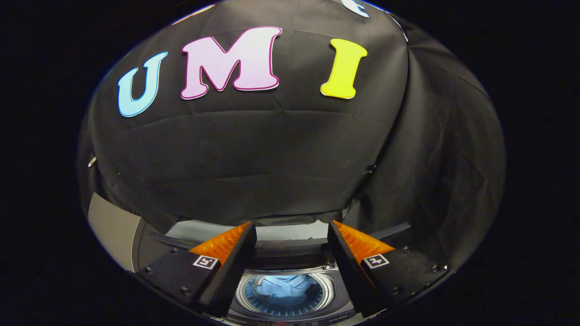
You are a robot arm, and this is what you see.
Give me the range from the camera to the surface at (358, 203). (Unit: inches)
Roughly 36.2in.
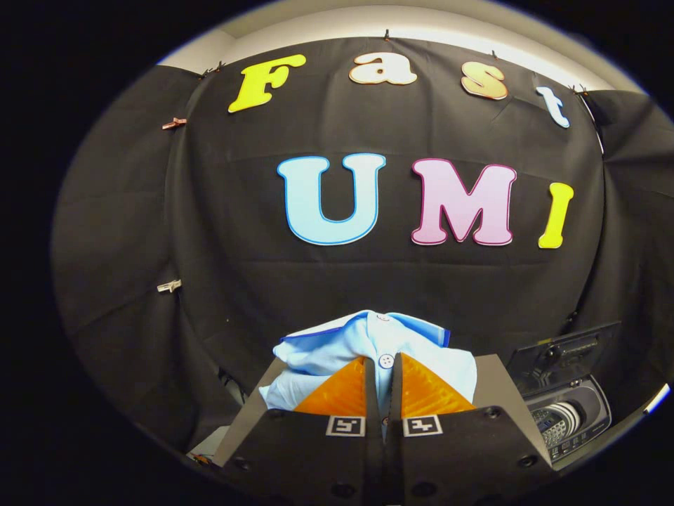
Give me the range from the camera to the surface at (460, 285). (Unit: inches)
Roughly 26.8in.
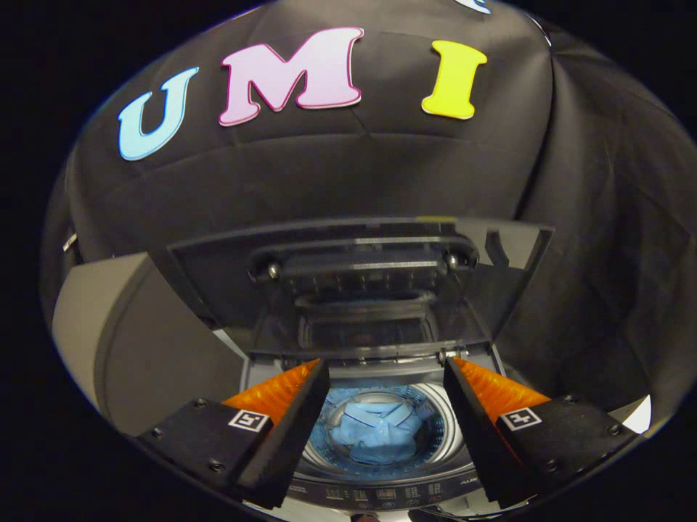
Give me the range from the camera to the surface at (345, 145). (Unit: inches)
Roughly 20.8in.
